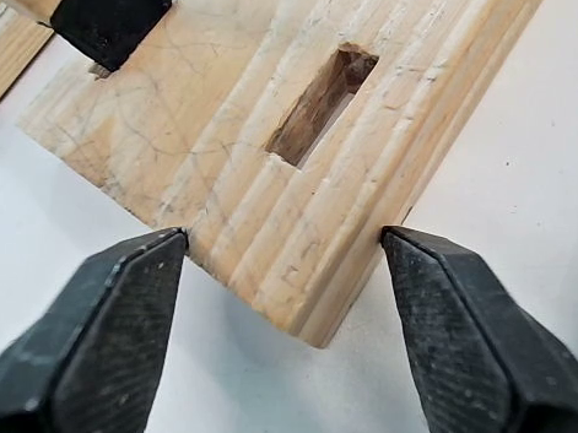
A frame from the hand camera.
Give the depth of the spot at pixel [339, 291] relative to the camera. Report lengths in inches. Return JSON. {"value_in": 3.8}
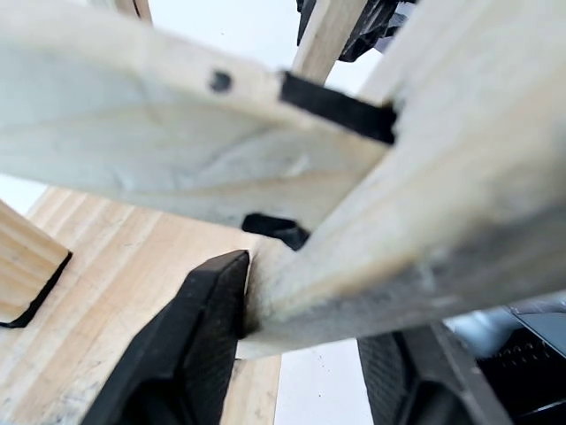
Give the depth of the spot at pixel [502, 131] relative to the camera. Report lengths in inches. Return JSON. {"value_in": 1.5}
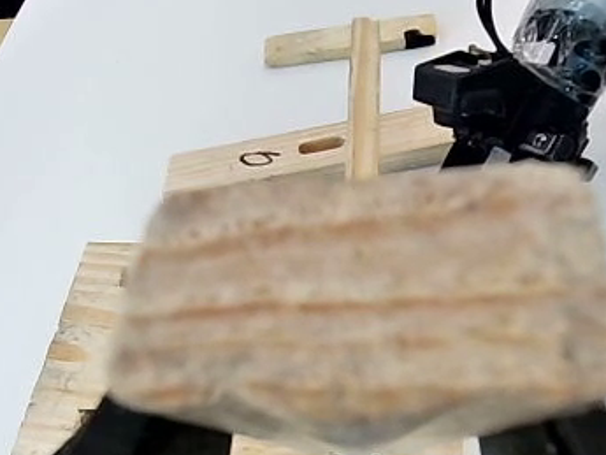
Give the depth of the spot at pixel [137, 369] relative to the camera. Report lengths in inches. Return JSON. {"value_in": 2.4}
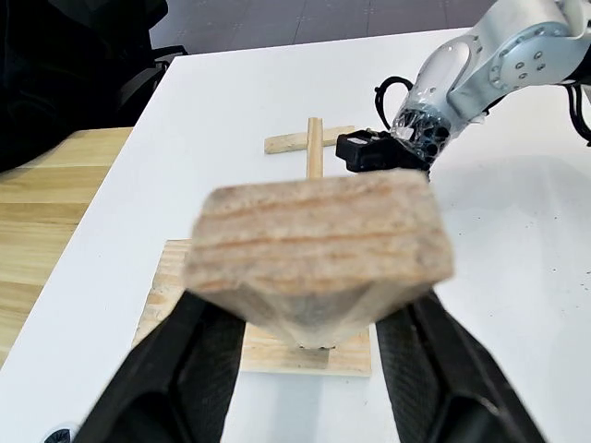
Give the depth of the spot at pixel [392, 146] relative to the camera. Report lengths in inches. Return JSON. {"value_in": 9.2}
